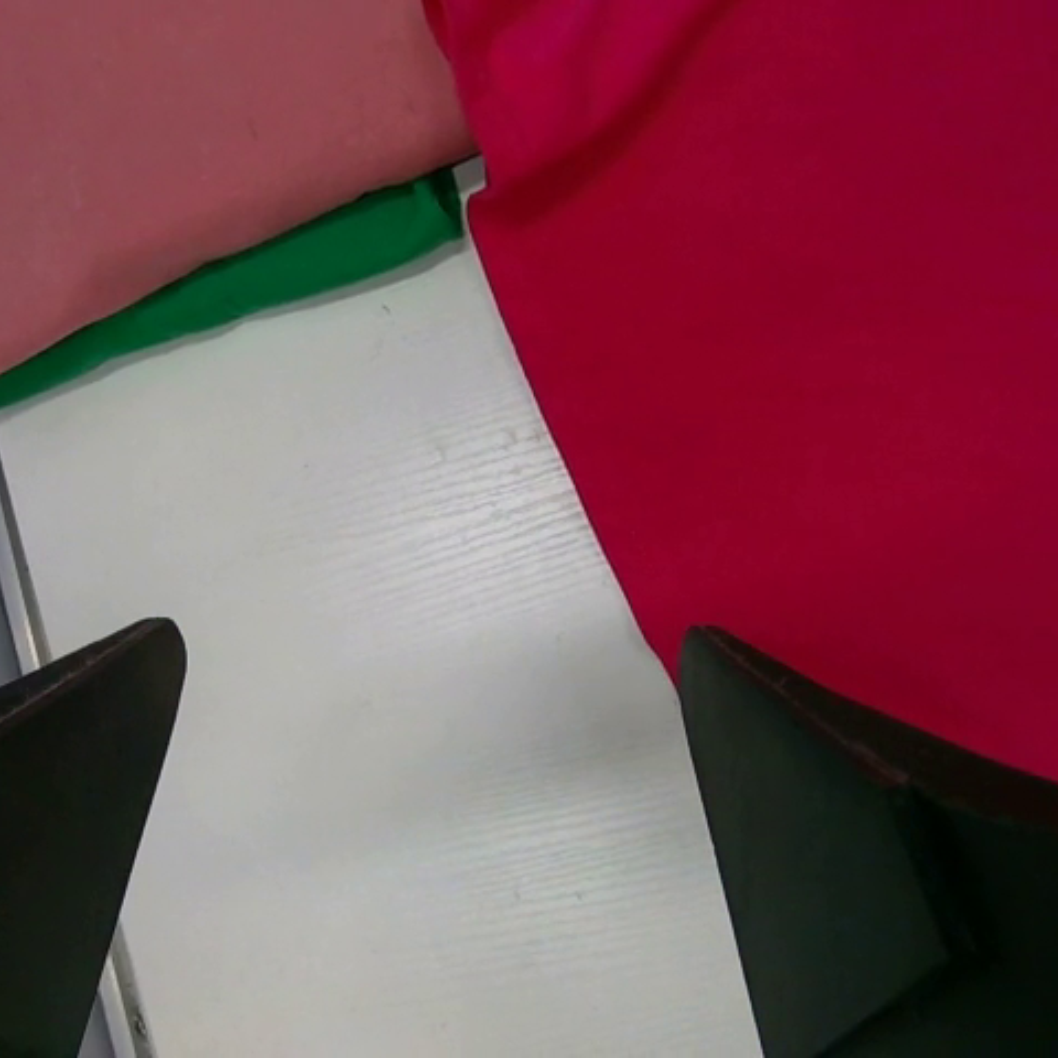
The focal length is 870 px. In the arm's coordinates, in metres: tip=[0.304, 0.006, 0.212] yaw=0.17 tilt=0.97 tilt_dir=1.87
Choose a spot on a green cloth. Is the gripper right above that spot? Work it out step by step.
Green cloth: at (393, 225)
Spot straight below the gripper: (544, 624)
Error right in the image: about -0.055 m
Error up in the image: about 0.156 m
Image right, in the arm's axes = (cos(yaw), sin(yaw)) = (cos(0.17), sin(0.17)) = (0.986, 0.169)
Image up, in the arm's axes = (-sin(yaw), cos(yaw)) = (-0.169, 0.986)
Move = error right * image right + error up * image up = -0.055 * (0.986, 0.169) + 0.156 * (-0.169, 0.986) = (-0.081, 0.145) m
Target = tip + move = (0.304, 0.006) + (-0.081, 0.145) = (0.223, 0.151) m
Distance to move = sqrt((-0.081)^2 + 0.145^2) = 0.166 m
Lined up (within 0.02 m)? 0.166 >= 0.02, so no
